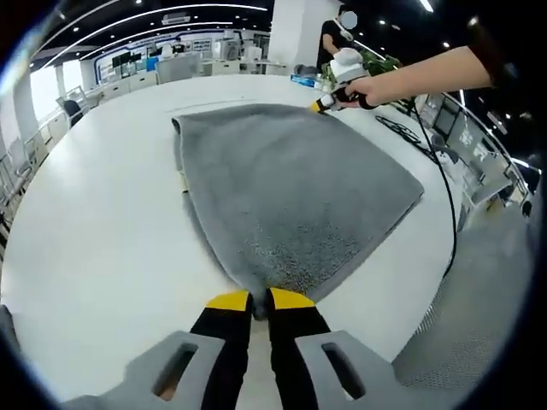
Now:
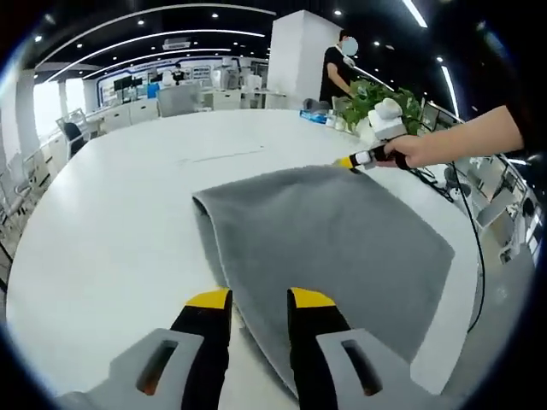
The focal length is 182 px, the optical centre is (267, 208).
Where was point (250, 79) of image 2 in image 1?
[251, 51]
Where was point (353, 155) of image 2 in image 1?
[319, 99]
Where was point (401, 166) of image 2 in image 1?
[364, 107]
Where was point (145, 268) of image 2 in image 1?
[131, 167]
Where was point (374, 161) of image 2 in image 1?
[338, 103]
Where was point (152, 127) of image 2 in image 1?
[151, 91]
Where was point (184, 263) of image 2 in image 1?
[159, 160]
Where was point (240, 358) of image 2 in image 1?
[179, 215]
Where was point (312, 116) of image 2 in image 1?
[301, 80]
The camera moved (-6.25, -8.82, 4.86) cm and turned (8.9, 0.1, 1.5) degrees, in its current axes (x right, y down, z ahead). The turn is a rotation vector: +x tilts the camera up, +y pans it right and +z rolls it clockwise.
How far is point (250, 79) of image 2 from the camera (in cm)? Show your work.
Same point in image 1: (251, 51)
Lens distortion: too large to triangulate
Depth ≈ 261.3 cm
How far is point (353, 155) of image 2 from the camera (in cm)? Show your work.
Same point in image 1: (319, 99)
Lens distortion: too large to triangulate
Depth ≈ 33.8 cm
